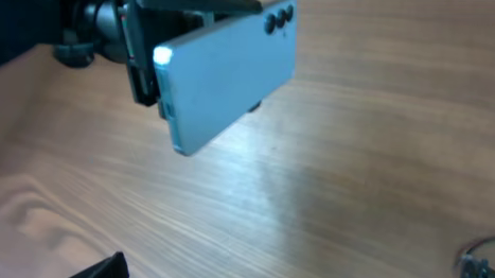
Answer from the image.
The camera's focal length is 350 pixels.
Tell me the width of the phone in the real world.
That'd be about 2.7 inches.
The phone — depth?
8.8 inches from the camera.
